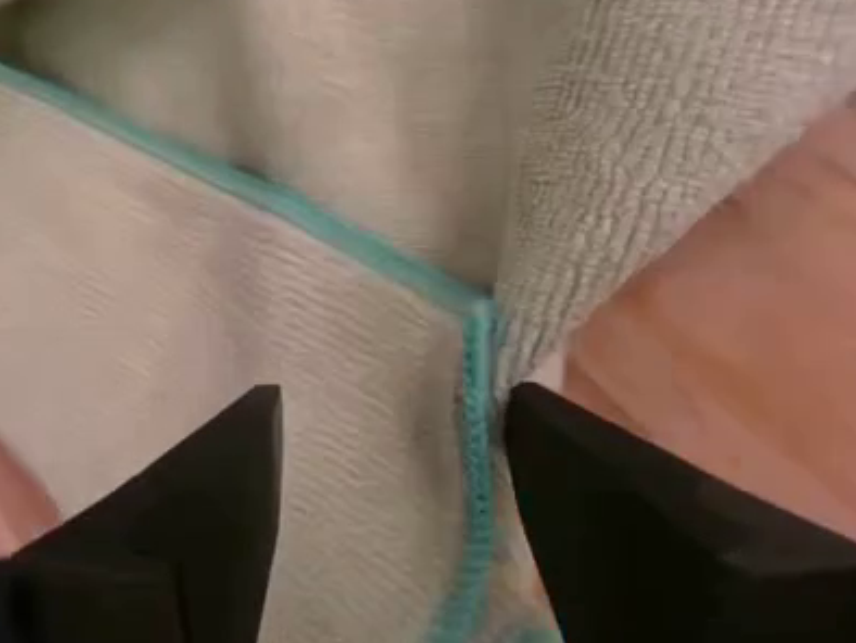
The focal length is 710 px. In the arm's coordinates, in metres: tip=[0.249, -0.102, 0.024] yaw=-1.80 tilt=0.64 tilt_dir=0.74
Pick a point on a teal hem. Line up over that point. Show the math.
Teal hem: at (457, 624)
Going straight down, the gripper lands at: (490, 383)
Error right in the picture ≈ -0.005 m
Error up in the picture ≈ -0.049 m
Picture right, in the arm's axes = (cos(yaw), sin(yaw)) = (cos(-1.80), sin(-1.80)) = (-0.227, -0.974)
Picture up, in the arm's axes = (-sin(yaw), cos(yaw)) = (0.974, -0.227)
Move = error right × picture right + error up × picture up = -0.005 × (-0.227, -0.974) + (-0.049) × (0.974, -0.227) = (-0.047, 0.016) m
New position = tip + move = (0.249, -0.102) + (-0.047, 0.016) = (0.202, -0.086) m
Distance to move = √((-0.047)² + 0.016²) = 0.050 m
Lined up before moving (within 0.02 m)? 0.050 ≥ 0.02, so no
